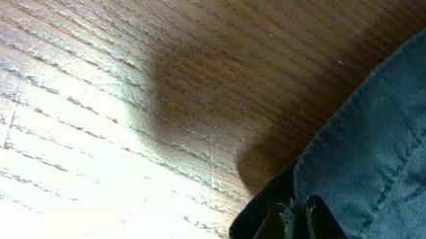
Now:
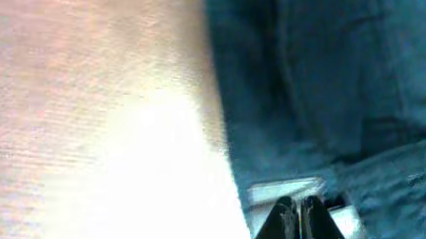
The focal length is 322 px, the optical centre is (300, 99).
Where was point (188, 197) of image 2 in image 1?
[59, 32]
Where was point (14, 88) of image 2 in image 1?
out of view
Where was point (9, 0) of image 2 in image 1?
out of view
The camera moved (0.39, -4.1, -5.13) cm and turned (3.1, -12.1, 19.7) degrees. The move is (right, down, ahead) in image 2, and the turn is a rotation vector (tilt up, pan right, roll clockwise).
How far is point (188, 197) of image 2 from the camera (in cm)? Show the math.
Same point in image 1: (59, 32)
Lens distortion: small
With the camera's turn undone = (59, 32) rotated by (-3.1, 12.1, -19.7) degrees = (147, 120)
Shift in y = 120 - 197 = -77 px
Pixels from centre = 120 - 99 = 21 px
Depth = (focal length · move down - pixels from centre · move ahead) / shift = (322 · (-4.1) - 21 · (-5.13)) / (-77) = (-1320.2 - (-107.73)) / (-77) = -1212.47 / (-77) = 15.7 cm
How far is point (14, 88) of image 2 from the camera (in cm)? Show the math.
Same point in image 1: out of view, so can't triangulate
Depth ≈ 13.9 cm
